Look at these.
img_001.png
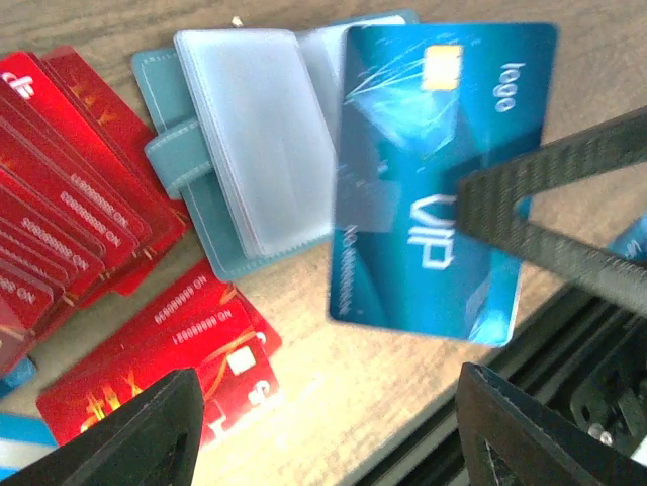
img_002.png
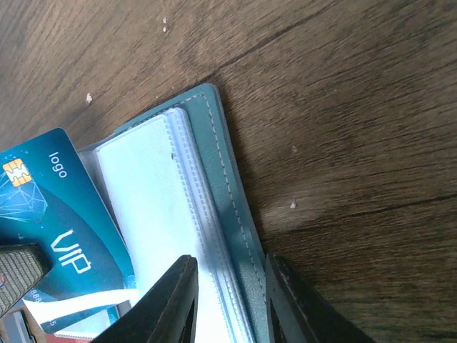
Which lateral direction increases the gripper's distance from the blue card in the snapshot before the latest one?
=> Left
